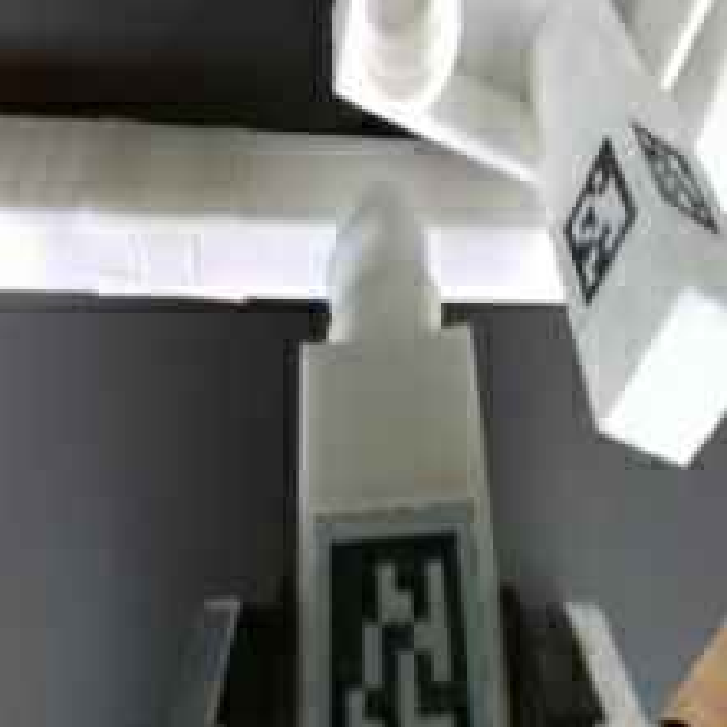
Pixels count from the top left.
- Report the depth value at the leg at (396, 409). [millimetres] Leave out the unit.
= 83
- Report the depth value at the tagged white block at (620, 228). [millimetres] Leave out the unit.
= 135
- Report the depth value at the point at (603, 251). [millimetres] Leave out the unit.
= 139
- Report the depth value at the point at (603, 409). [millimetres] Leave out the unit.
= 131
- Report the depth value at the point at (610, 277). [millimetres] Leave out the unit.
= 136
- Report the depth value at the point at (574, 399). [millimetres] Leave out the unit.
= 269
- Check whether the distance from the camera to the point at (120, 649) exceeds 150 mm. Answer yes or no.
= yes
